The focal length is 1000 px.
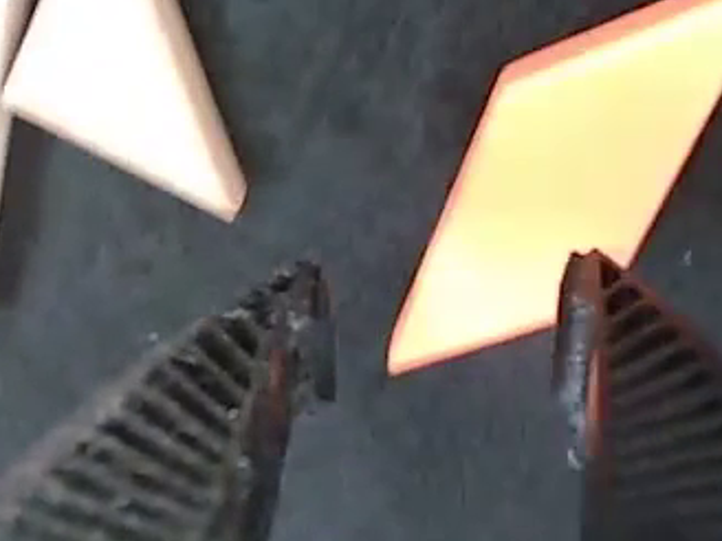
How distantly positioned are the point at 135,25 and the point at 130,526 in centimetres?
6.6

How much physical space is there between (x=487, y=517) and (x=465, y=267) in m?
0.05

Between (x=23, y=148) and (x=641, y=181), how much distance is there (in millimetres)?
88

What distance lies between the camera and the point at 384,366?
0.16 m

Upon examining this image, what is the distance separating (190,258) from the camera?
0.15 meters

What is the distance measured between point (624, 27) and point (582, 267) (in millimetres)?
32

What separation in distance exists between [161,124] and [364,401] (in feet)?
0.19

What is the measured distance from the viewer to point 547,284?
148mm

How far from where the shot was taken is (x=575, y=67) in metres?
0.13

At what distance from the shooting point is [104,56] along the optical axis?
13.0cm

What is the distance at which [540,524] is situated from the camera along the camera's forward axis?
177 mm

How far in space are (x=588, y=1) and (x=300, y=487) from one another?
0.314 feet

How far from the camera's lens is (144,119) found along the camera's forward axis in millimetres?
135

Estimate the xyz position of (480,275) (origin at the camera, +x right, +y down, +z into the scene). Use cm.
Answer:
(1.8, 0.1, 14.8)

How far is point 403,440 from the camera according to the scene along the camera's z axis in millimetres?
169

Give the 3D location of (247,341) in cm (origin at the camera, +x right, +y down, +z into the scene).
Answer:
(-1.3, 0.8, 11.7)

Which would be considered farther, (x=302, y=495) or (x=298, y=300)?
(x=302, y=495)

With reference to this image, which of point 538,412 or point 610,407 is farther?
point 538,412

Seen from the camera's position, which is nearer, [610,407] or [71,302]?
[610,407]

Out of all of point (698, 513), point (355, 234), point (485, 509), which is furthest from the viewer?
point (485, 509)

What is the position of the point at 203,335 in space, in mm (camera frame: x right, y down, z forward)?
(-18, 7, 116)

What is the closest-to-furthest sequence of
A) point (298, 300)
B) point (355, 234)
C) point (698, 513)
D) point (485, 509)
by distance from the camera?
point (698, 513) → point (298, 300) → point (355, 234) → point (485, 509)

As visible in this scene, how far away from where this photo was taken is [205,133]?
0.14 m
